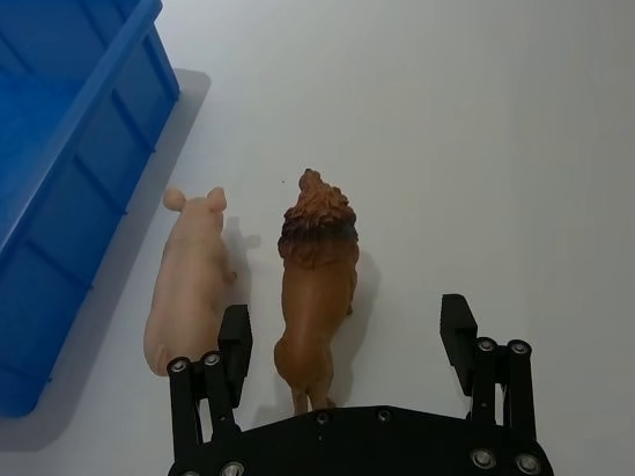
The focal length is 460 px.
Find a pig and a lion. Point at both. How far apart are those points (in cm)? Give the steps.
Pig: at (191, 280), depth ≈ 18.5 cm
Lion: at (317, 280), depth ≈ 17.7 cm
Offset in the image plane ≈ 5.2 cm
Depth offset = 18.5 - 17.7 = 0.8 cm
Straight-line distance = √(offset in the image plane² + depth offset²) = √(5.2² + 0.8²) = 5.3 cm
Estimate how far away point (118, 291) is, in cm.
23.9
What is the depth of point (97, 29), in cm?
29.1
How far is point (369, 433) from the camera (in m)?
0.106
